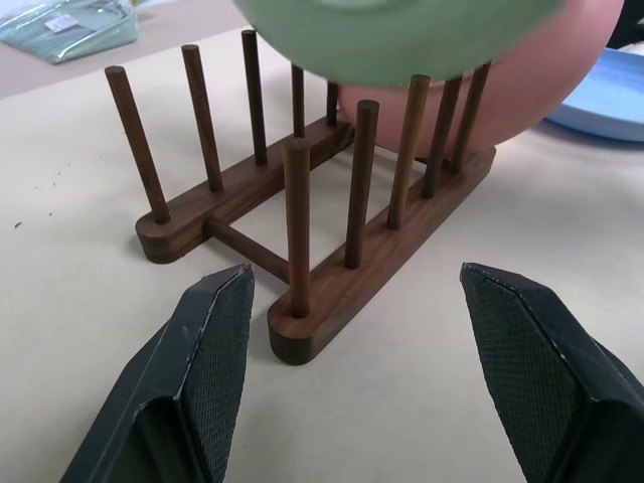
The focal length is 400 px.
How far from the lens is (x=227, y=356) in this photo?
81mm

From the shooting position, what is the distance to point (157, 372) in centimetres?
6.2

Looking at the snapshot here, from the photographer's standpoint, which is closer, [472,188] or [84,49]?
[472,188]

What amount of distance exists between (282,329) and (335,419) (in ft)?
0.13

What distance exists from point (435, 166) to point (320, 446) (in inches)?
5.92

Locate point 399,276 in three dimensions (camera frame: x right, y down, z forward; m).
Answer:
(0.042, 0.019, 0.220)

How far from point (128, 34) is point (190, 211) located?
0.40 m

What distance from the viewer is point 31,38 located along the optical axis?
0.48 metres

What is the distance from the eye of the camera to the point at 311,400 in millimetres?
159

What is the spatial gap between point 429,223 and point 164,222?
5.73 inches

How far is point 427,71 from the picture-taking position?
0.593ft

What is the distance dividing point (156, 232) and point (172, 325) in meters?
0.15

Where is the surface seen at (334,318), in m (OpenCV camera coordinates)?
(0.005, 0.032, 0.168)

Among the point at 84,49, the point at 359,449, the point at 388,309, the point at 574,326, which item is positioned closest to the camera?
the point at 574,326

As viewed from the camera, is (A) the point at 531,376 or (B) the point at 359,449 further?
(B) the point at 359,449

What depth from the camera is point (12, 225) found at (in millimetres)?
234

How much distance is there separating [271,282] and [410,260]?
3.19 inches

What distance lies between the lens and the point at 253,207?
0.25m

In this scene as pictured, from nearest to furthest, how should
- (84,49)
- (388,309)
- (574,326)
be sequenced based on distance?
1. (574,326)
2. (388,309)
3. (84,49)

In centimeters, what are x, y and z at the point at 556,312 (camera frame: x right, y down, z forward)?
(4.2, 1.3, 7.2)

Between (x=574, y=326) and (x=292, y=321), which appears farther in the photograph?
(x=292, y=321)

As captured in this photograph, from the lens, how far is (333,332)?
0.17 metres

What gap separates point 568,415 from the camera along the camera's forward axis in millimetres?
62
